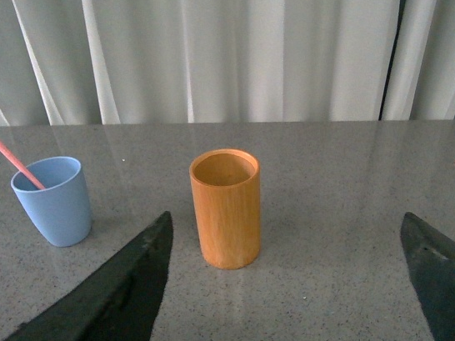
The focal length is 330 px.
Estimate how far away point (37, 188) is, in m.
0.430
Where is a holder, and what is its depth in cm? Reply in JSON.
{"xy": [226, 213], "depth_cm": 35.9}
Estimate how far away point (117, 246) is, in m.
0.442
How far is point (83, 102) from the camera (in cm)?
75.1
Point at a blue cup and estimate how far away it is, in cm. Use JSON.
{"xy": [54, 202], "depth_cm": 39.1}
